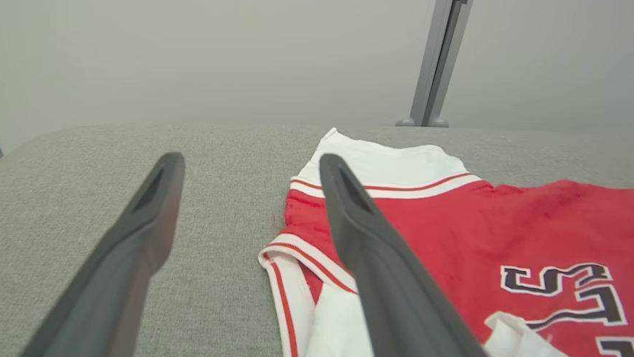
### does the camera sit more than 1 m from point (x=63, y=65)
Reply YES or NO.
NO

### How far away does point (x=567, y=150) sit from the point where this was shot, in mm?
around 425 mm

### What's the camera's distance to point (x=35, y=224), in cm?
around 26.1 cm

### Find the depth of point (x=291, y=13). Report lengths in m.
around 0.630 m

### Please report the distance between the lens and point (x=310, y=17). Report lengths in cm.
around 63.7 cm

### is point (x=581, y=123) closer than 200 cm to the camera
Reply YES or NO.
YES

